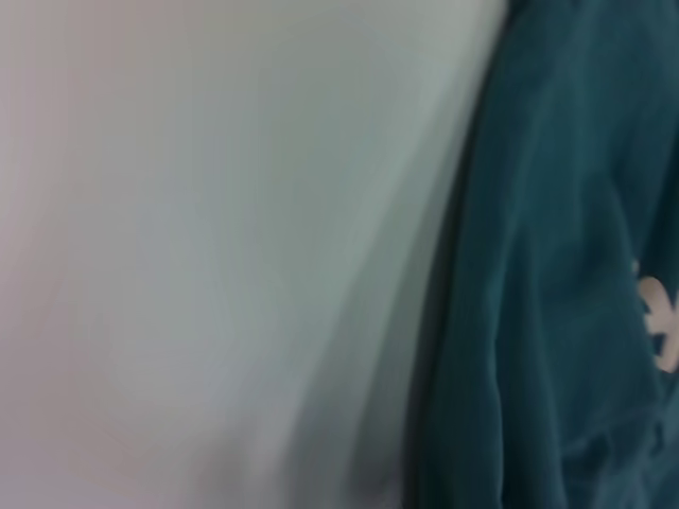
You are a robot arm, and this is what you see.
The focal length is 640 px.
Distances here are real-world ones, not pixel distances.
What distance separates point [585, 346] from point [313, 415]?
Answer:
I'd say 12.0 cm.
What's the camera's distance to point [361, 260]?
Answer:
Approximately 18.3 cm.
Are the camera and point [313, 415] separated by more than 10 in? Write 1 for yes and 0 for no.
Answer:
0
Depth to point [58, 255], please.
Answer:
I'd say 11.8 cm.
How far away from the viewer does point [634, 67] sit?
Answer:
About 28.3 cm from the camera.
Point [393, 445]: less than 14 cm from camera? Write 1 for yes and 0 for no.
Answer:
0
